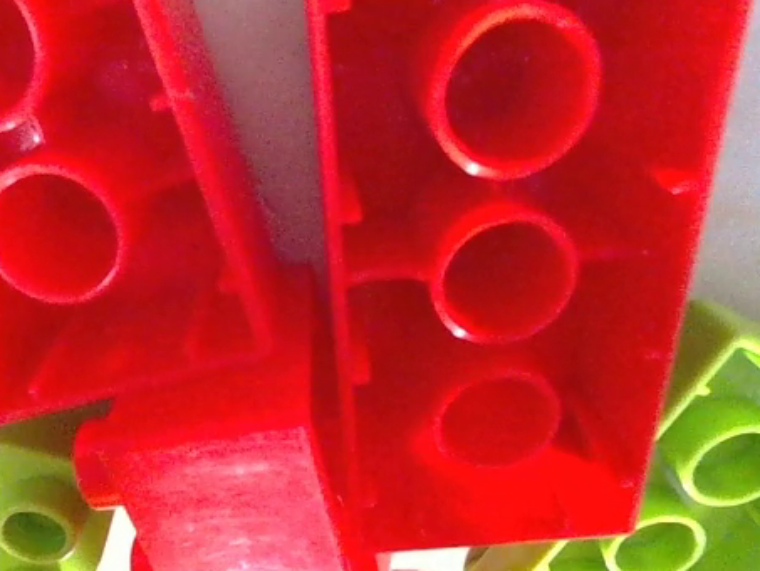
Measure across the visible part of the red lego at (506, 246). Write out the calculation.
Real span: about 3.1 cm
Opposite edges: (329, 246), (695, 246)
Span in pixels = 695 - 329 = 366 px
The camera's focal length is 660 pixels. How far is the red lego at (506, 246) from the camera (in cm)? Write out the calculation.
Distance from the camera = focal length * real span / span in pixels = 660 * 3.1 / 366 = 5.6 cm
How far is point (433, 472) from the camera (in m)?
0.075
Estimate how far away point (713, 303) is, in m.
0.083
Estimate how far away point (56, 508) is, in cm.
7.2
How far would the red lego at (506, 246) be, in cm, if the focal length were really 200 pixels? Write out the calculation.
Distance from the camera = focal length * real span / span in pixels = 200 * 3.1 / 366 = 1.7 cm
